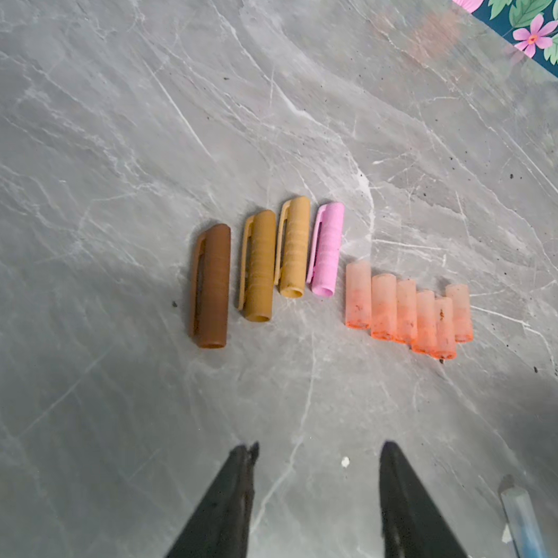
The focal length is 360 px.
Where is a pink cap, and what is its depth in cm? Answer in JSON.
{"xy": [326, 238], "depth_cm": 21.1}
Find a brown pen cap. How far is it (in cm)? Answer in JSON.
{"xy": [209, 269], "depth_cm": 17.1}
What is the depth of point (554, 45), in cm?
51.9
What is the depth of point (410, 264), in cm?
25.0
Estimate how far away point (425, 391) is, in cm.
21.8
